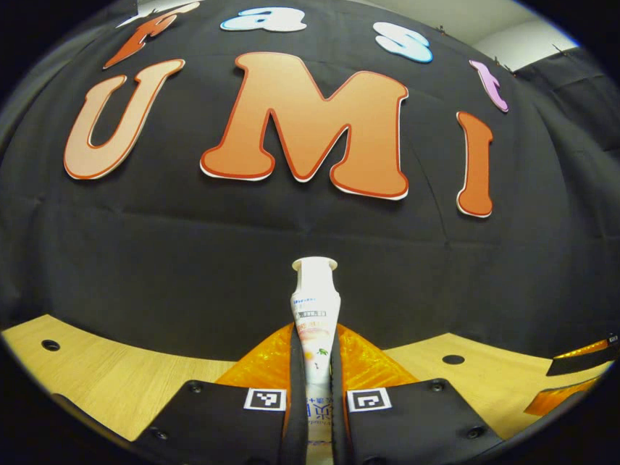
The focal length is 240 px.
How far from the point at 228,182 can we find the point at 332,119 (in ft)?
0.743

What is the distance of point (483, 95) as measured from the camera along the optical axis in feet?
1.829

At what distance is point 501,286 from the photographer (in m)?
0.560

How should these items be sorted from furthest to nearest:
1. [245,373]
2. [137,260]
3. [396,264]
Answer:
[396,264] > [137,260] > [245,373]

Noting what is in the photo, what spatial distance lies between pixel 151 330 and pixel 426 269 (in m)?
0.601

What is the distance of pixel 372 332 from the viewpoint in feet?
1.470

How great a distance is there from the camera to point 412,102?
17.04 inches

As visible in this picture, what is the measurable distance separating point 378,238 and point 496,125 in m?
0.711

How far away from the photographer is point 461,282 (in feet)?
1.679

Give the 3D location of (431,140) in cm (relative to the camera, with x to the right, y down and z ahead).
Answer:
(28.0, -24.3, 44.5)

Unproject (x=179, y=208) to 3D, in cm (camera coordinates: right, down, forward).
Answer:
(-21.4, -4.3, 33.6)

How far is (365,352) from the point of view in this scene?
98mm

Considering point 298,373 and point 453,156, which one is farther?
point 453,156

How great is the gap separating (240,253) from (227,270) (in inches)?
1.56

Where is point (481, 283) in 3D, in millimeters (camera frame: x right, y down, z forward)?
(509, 177, 538)

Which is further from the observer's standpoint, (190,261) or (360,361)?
(190,261)

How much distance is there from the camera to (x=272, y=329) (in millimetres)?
396

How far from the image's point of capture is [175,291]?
34.1 cm

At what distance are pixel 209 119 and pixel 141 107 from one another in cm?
17.2

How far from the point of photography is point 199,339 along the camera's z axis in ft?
1.173

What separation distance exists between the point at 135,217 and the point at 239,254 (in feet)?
0.664

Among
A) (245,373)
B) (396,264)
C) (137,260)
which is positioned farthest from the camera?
(396,264)

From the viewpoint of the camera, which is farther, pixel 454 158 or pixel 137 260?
pixel 454 158
